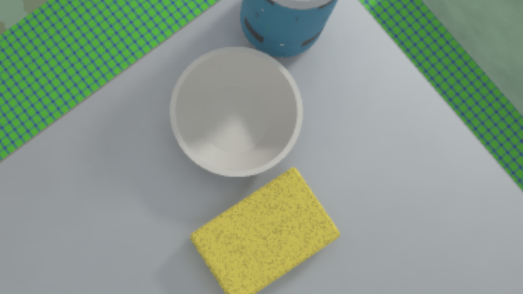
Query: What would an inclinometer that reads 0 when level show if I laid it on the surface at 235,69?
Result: 58 deg
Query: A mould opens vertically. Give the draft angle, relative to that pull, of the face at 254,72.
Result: 31 deg
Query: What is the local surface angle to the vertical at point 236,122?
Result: 90 deg
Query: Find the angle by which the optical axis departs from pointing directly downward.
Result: 10 deg
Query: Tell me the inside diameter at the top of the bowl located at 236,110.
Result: 0.09 m
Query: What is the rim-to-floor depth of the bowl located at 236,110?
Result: 0.03 m
